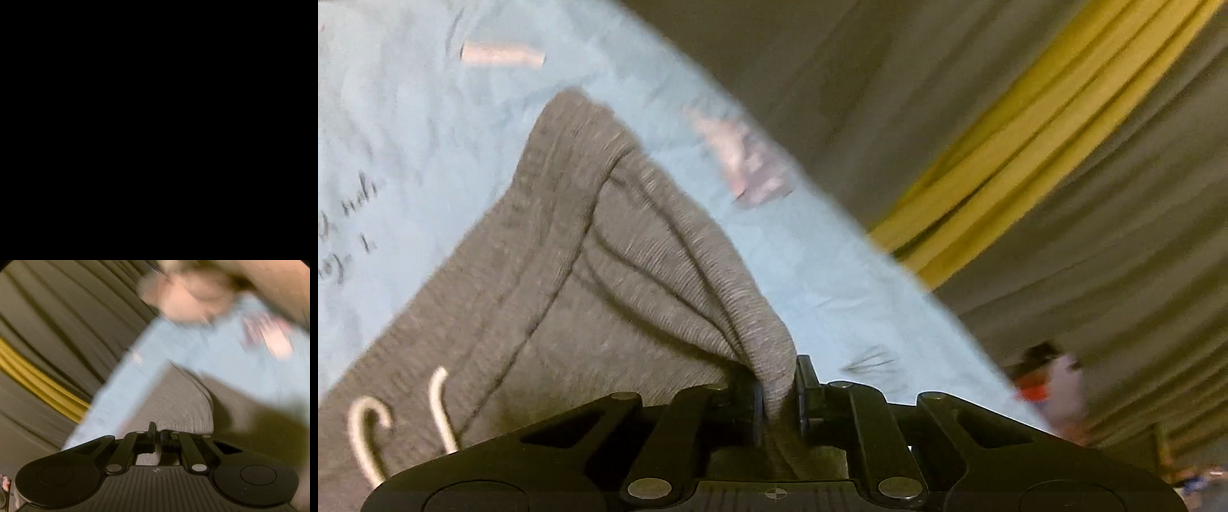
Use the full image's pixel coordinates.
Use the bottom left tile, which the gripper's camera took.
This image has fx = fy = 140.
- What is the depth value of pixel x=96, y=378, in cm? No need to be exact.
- 123 centimeters.
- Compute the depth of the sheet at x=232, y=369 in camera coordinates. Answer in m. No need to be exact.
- 0.22 meters.
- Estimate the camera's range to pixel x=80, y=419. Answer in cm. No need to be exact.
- 118 centimeters.
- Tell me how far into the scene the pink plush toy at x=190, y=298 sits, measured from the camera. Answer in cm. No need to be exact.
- 28 centimeters.
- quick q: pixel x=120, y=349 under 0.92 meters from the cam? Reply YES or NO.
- NO.
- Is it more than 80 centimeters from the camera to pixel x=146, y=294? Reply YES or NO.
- NO.
